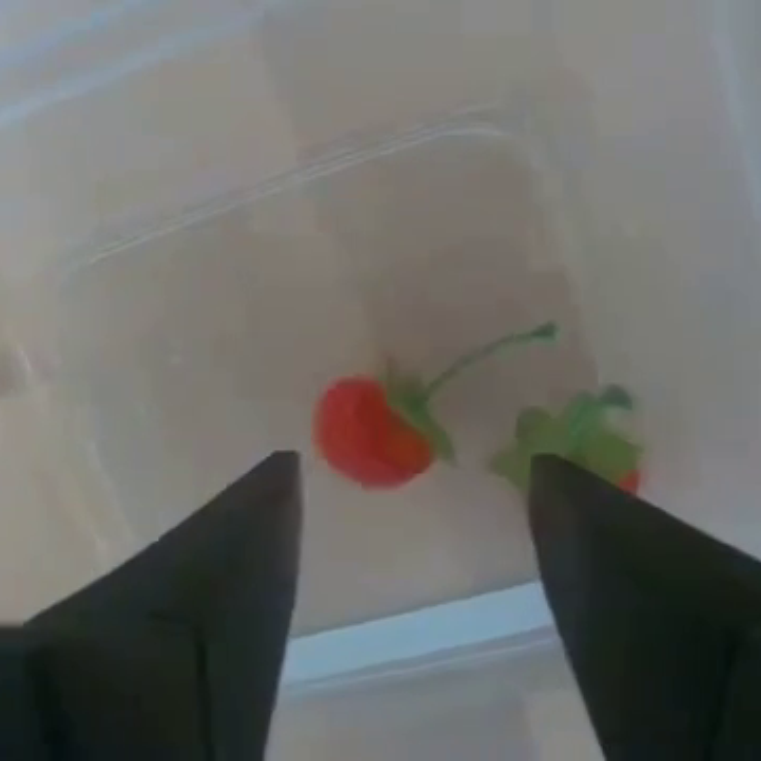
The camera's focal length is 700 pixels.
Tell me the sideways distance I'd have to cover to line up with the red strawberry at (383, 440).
left: 0.2 inches
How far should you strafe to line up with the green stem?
right: 1.1 inches
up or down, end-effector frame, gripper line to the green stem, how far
up: 0.6 inches
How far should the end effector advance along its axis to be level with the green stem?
approximately 1.6 inches
